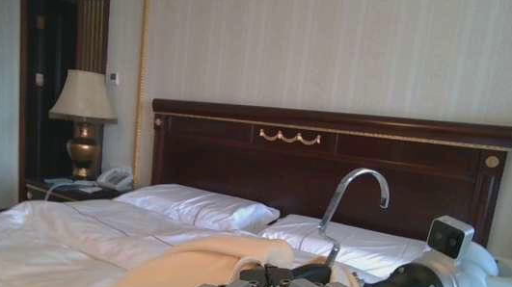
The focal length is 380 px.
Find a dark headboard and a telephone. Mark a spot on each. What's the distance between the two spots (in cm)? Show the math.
Dark headboard: at (444, 168), depth ≈ 162.2 cm
Telephone: at (118, 178), depth ≈ 247.7 cm
Gap across the image ≈ 167.7 cm
Depth gap = 247.7 - 162.2 = 85.5 cm
Total distance = √(gap across the image² + depth gap²) = √(167.7² + 85.5²) = 188.2 cm
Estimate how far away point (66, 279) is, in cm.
107.4
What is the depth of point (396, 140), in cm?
171.2
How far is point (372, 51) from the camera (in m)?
1.780
